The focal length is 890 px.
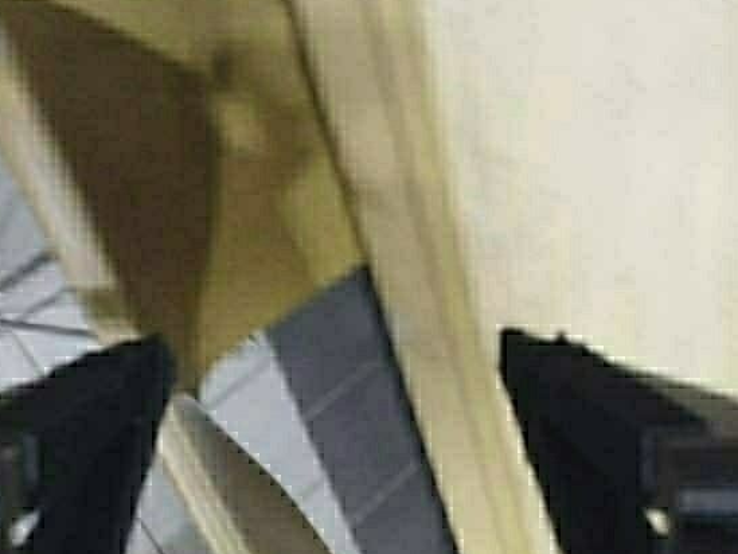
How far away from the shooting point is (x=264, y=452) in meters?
1.12

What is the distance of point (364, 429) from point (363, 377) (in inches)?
3.26

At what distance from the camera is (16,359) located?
36.31 inches

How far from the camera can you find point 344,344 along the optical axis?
3.847 feet

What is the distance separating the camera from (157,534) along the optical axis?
3.411ft

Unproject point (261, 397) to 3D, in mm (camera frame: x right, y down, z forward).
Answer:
(-133, 149, 1101)

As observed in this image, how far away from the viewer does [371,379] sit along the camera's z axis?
48.85 inches

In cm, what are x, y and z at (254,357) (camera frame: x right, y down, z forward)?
(-13.9, 9.7, 108.4)

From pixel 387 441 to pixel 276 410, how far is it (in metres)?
0.23

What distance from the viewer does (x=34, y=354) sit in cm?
93.9

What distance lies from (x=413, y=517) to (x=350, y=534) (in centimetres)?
13.7

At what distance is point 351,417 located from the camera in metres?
1.23

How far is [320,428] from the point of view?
46.88 inches

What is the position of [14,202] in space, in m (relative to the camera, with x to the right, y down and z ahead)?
(-0.342, -0.072, 0.863)

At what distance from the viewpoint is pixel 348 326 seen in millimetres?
1169
